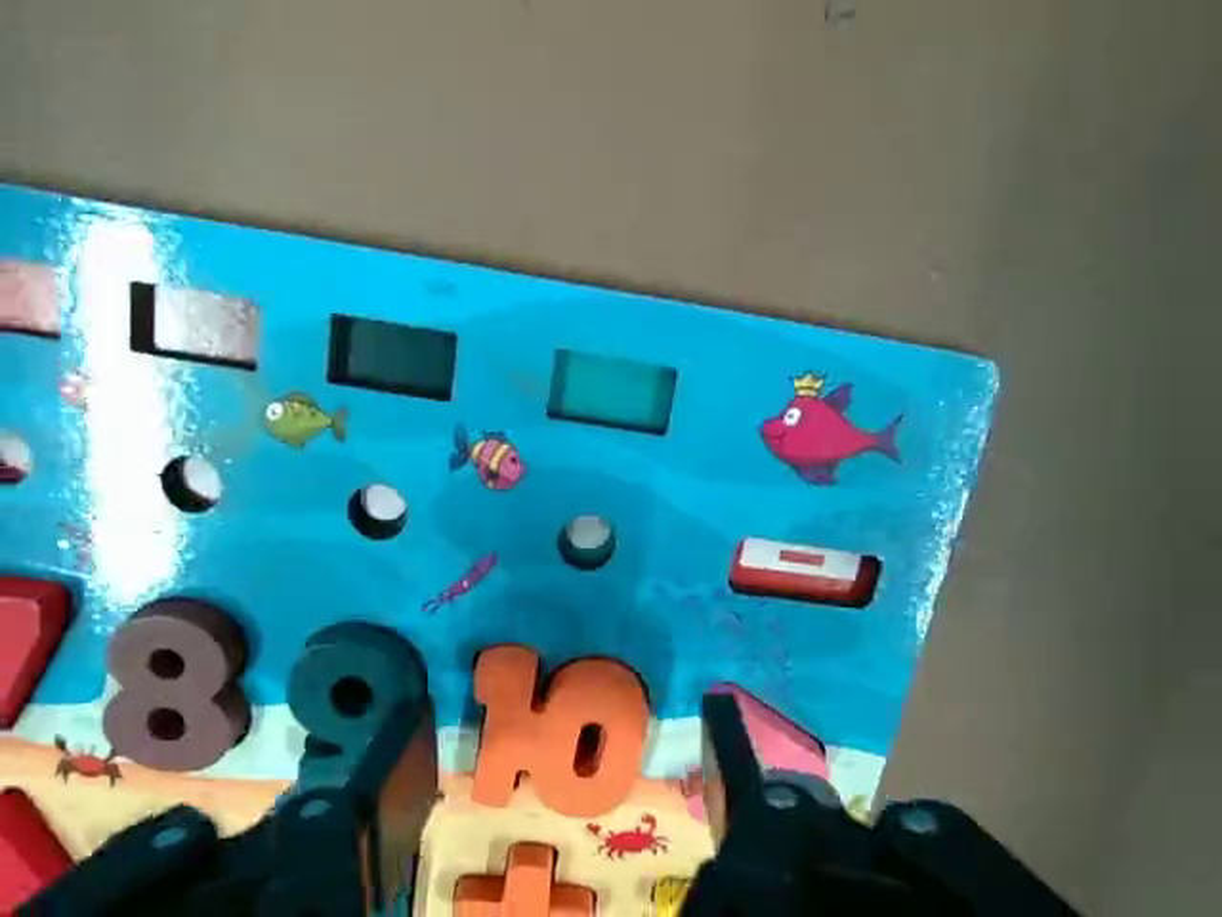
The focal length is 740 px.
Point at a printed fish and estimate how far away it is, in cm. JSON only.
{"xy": [493, 457], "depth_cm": 16.0}
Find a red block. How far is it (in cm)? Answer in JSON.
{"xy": [35, 606], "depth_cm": 15.7}
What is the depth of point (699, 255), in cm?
15.3
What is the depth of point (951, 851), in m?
0.092
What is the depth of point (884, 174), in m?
0.150
